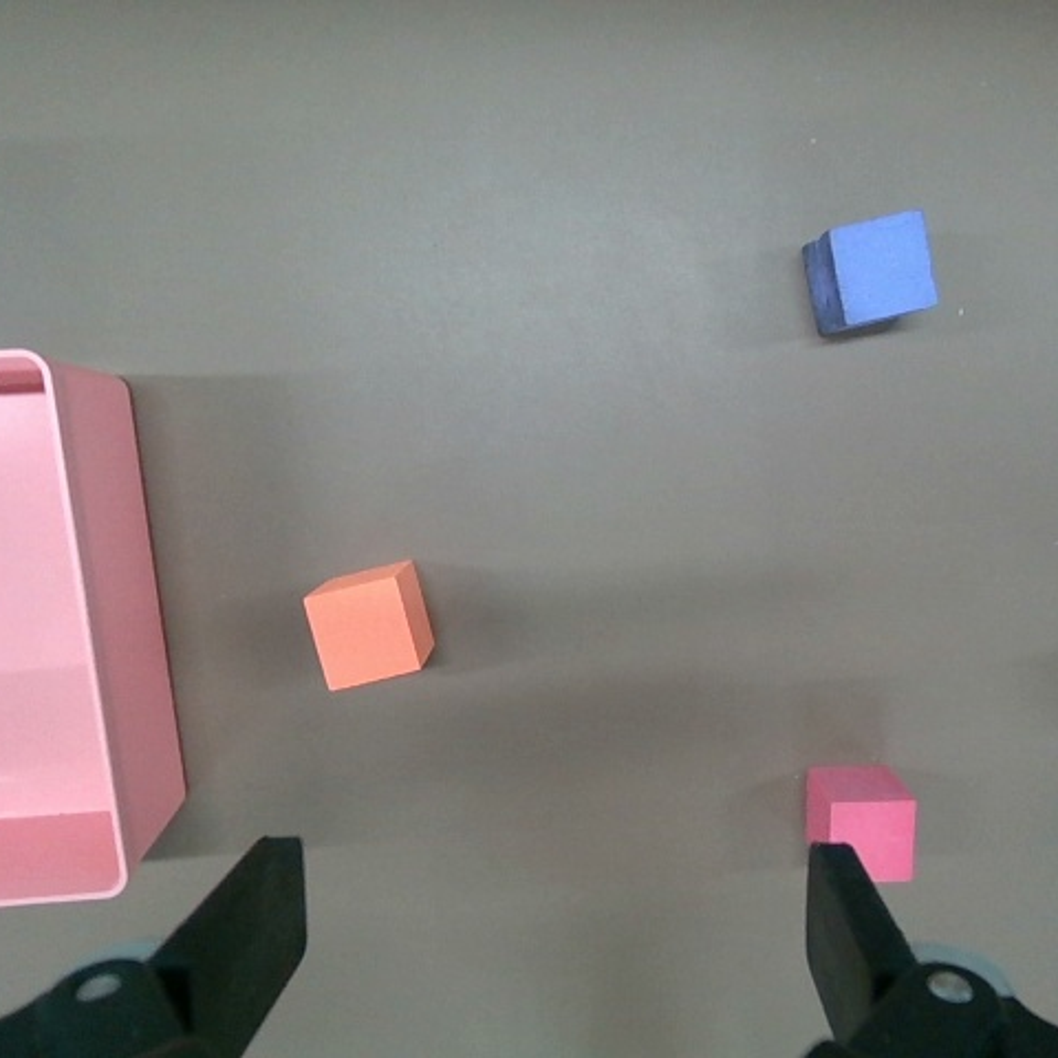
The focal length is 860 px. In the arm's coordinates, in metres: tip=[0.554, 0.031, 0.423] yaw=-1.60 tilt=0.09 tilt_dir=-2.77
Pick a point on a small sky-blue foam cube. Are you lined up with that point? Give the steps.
Small sky-blue foam cube: pixel (867, 270)
Where the gripper would land: (575, 522)
Error right in the picture: about 0.180 m
Error up in the picture: about 0.158 m
Picture right, in the arm's axes = (cos(yaw), sin(yaw)) = (cos(-1.60), sin(-1.60)) = (-0.029, -1.000)
Picture up, in the arm's axes = (-sin(yaw), cos(yaw)) = (1.000, -0.029)
Move = error right * picture right + error up * picture up = 0.180 * (-0.029, -1.000) + 0.158 * (1.000, -0.029) = (0.153, -0.185) m
Target = tip + move = (0.554, 0.031) + (0.153, -0.185) = (0.707, -0.154) m
Distance to move = sqrt(0.153^2 + (-0.185)^2) = 0.240 m
Lined up (within 0.02 m)? 0.240 >= 0.02, so no
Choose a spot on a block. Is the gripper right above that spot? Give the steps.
Block: pixel (369, 618)
Where the gripper would land: (575, 522)
Error right in the picture: about -0.129 m
Error up in the picture: about -0.047 m
Picture right, in the arm's axes = (cos(yaw), sin(yaw)) = (cos(-1.60), sin(-1.60)) = (-0.029, -1.000)
Picture up, in the arm's axes = (-sin(yaw), cos(yaw)) = (1.000, -0.029)
Move = error right * picture right + error up * picture up = -0.129 * (-0.029, -1.000) + (-0.047) * (1.000, -0.029) = (-0.043, 0.130) m
Target = tip + move = (0.554, 0.031) + (-0.043, 0.130) = (0.511, 0.161) m
Distance to move = sqrt((-0.043)^2 + 0.130^2) = 0.137 m
Lined up (within 0.02 m)? 0.137 >= 0.02, so no
